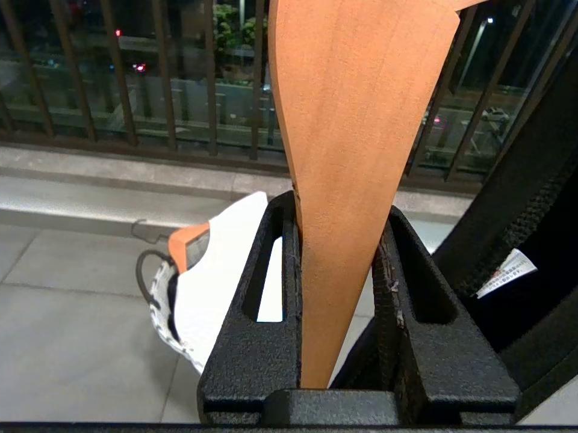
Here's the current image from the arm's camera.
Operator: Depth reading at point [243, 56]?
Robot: ~1.036 m.
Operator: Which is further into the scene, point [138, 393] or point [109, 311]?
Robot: Point [109, 311].
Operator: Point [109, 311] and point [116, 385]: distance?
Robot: ~0.231 m.
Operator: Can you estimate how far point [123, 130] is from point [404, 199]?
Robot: ~0.902 m.
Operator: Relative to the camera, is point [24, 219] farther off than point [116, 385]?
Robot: Yes.
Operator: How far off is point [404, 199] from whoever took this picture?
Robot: ~1.221 m.
